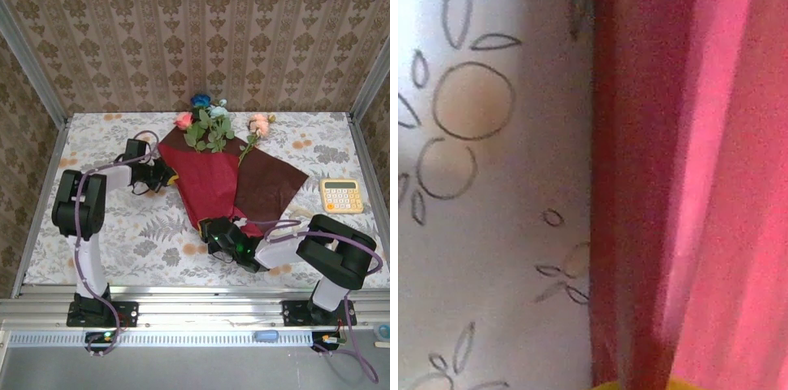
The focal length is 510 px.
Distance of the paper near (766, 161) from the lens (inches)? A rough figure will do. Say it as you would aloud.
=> Five inches
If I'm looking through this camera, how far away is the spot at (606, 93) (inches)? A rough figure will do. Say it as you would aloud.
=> Three inches
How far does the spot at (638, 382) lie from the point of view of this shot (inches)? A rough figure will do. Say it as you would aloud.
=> Three inches
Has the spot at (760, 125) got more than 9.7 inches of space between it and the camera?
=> No
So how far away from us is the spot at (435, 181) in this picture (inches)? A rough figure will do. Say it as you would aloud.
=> Three inches
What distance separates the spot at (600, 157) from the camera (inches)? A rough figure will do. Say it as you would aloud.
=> Three inches
